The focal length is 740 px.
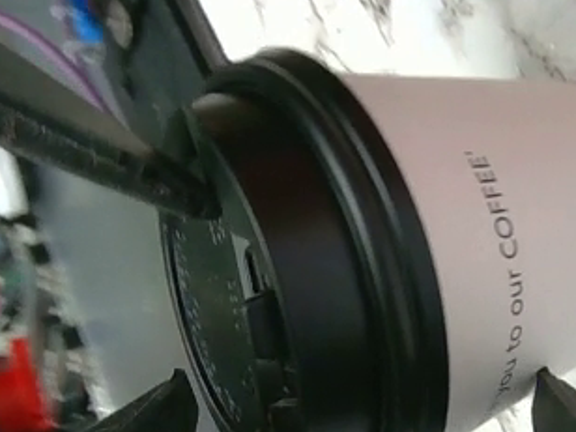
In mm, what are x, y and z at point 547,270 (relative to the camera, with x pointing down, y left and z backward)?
(9, -46, -126)

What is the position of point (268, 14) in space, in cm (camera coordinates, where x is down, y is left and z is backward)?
(-9.3, 0.8, -35.9)

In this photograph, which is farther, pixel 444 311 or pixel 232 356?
pixel 232 356

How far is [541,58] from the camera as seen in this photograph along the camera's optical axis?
0.22 metres

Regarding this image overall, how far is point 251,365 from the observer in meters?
0.14

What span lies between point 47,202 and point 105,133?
774mm

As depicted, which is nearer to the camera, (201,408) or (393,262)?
(393,262)

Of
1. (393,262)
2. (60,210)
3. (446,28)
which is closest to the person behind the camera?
(393,262)

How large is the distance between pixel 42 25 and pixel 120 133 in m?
0.62

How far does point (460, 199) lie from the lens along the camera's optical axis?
0.393ft

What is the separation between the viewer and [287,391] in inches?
4.74

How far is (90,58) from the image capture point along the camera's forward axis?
24.17 inches

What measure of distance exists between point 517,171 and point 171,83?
0.37 meters

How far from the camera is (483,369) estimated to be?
12.1cm

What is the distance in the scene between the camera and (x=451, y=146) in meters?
0.12

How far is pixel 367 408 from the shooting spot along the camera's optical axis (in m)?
0.12

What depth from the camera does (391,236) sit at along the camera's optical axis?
0.11 metres

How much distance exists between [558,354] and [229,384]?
0.07 meters

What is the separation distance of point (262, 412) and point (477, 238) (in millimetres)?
50

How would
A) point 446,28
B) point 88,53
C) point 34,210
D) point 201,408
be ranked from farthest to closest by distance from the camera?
point 34,210
point 88,53
point 201,408
point 446,28

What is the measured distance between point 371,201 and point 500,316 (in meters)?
0.03

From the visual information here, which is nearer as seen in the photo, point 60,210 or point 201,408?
point 201,408

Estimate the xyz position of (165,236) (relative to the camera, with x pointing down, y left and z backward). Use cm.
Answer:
(0.5, 2.7, -17.1)
